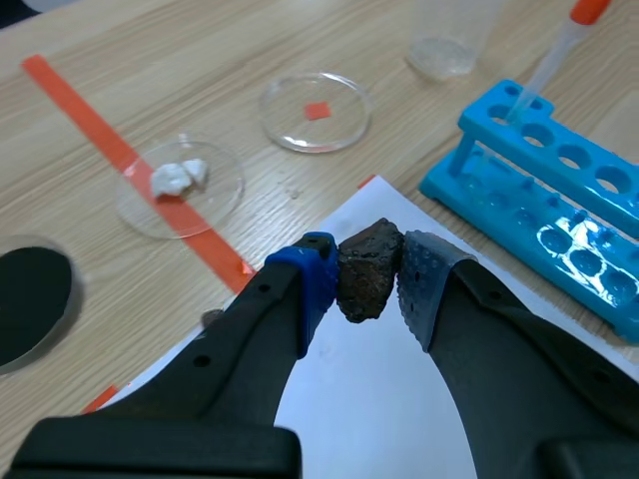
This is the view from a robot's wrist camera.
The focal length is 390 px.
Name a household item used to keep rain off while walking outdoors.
an umbrella
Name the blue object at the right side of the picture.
a test tube rack
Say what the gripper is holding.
a dark brown rock
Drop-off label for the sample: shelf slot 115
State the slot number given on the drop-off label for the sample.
The sample goes in slot 115.
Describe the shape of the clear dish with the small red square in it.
The clear dish is round.
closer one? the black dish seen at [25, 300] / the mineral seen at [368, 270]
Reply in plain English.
the mineral
